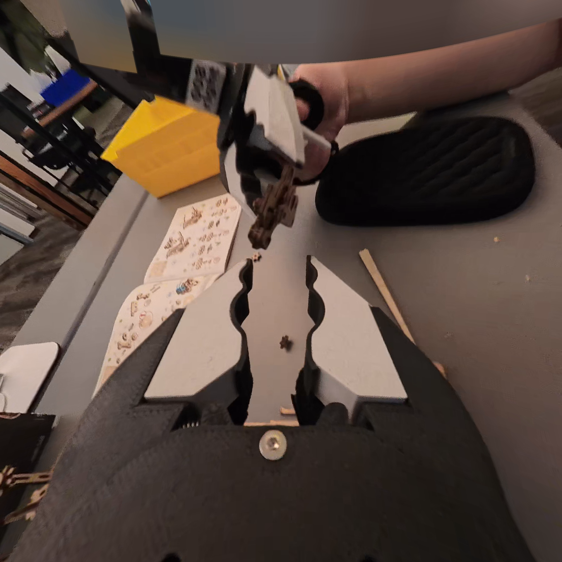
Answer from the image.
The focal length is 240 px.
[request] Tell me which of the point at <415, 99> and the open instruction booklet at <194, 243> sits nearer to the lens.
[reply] point at <415, 99>
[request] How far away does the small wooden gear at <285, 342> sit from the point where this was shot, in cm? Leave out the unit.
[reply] 20.2
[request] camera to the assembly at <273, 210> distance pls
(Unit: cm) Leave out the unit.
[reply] 12.1
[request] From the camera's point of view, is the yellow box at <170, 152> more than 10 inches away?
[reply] Yes
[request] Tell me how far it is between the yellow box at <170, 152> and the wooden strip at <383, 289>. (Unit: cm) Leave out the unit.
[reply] 39.1
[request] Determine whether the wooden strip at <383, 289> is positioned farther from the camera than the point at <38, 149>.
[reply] No
